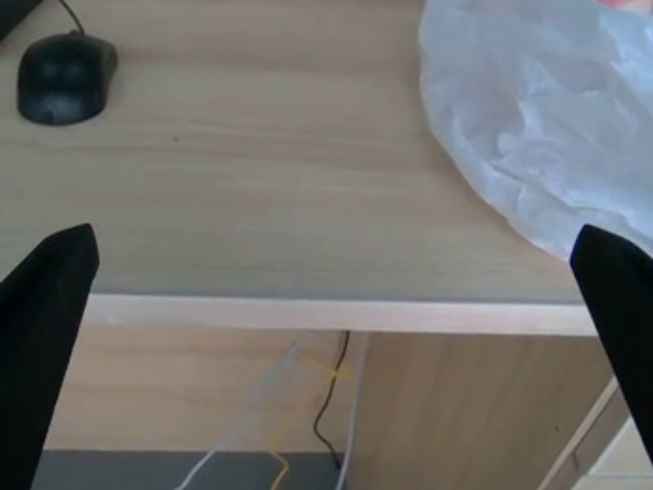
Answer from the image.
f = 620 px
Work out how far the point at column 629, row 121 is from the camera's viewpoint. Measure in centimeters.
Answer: 26
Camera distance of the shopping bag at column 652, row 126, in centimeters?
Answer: 25
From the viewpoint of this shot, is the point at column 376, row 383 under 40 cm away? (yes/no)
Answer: No
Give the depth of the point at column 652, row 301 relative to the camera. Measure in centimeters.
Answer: 11
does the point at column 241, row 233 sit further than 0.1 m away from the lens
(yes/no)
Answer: Yes
